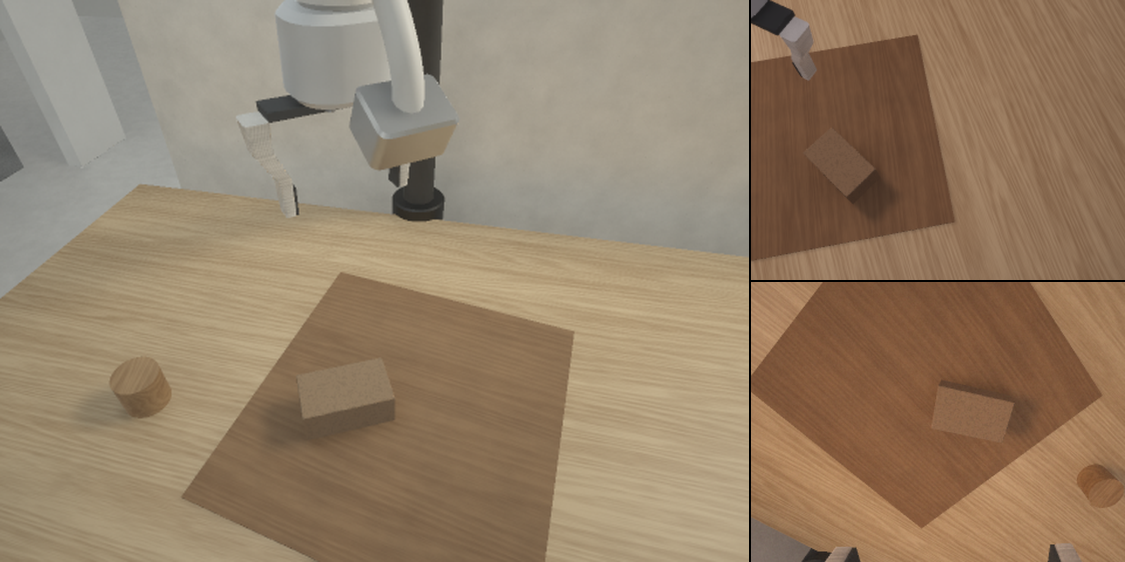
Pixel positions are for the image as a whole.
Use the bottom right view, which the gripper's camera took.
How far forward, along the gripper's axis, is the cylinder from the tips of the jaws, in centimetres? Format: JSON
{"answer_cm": 23.7}

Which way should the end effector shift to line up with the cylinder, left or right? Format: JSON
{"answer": "right"}

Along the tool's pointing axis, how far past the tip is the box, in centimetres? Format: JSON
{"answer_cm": 23.3}

